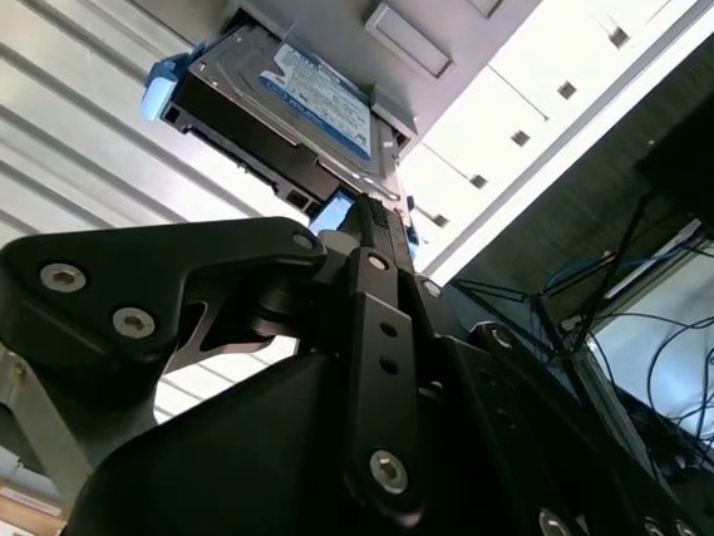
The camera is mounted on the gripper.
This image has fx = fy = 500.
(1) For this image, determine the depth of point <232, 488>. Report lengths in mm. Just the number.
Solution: 61
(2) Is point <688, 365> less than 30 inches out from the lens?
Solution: no
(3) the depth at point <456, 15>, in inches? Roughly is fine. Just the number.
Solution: 11
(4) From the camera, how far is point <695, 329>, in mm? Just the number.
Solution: 1326
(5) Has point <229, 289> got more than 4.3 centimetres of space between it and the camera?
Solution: yes
